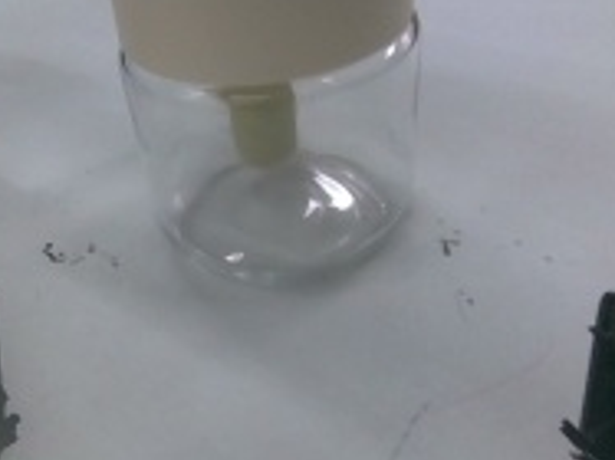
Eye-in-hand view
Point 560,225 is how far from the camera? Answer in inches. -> 9.3 in
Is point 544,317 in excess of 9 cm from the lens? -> yes
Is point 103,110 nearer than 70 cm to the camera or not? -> yes
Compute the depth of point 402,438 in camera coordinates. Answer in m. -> 0.176 m
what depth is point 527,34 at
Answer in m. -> 0.341 m
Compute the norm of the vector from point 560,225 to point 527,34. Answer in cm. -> 13.7 cm
